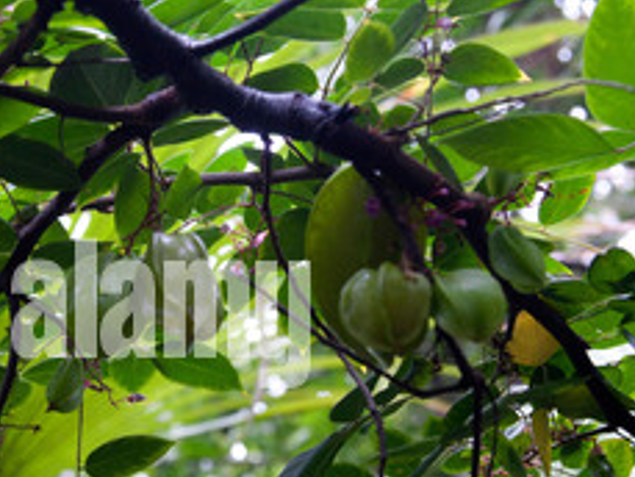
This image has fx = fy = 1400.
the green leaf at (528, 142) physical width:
3 cm
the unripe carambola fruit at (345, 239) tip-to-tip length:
9 cm
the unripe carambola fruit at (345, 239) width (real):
5 cm
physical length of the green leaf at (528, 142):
9 cm
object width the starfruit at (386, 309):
5 cm
